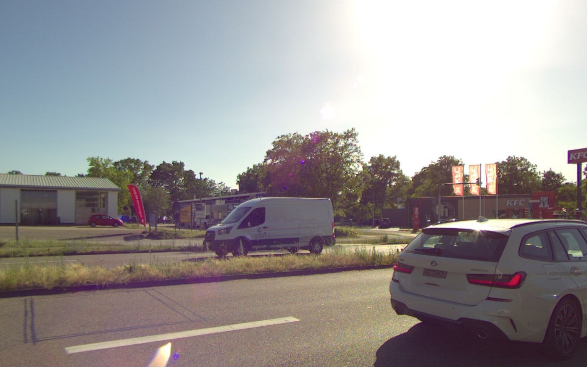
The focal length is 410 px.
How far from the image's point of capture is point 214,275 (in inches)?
356

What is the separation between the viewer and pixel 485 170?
58307 millimetres

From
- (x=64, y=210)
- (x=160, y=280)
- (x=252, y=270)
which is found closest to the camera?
(x=160, y=280)

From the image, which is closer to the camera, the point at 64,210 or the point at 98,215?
the point at 98,215

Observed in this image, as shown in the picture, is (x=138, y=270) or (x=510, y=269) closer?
(x=510, y=269)

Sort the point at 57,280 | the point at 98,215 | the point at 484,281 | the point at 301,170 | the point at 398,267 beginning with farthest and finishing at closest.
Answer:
1. the point at 98,215
2. the point at 301,170
3. the point at 57,280
4. the point at 398,267
5. the point at 484,281

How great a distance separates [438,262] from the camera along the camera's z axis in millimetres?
4548

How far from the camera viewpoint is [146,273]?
331 inches

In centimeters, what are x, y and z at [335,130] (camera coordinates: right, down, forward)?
(334, -409, 3428)

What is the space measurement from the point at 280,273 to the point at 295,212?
8105 mm

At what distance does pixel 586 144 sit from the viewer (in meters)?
82.6

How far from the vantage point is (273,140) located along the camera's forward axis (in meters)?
33.9

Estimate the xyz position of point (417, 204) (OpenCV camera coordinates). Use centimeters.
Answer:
(2316, 375, 7944)

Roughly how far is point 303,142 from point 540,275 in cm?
3128

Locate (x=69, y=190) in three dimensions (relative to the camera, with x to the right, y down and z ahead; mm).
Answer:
(-28303, 788, 50393)

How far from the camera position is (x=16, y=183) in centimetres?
4688

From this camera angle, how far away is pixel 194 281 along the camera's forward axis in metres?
8.51

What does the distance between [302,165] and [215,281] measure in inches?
1107

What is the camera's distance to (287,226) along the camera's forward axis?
17521mm

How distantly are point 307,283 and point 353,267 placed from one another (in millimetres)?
2991

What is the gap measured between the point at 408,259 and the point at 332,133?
29.3 m

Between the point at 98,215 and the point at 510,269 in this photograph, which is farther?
the point at 98,215

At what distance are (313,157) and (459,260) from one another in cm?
2749
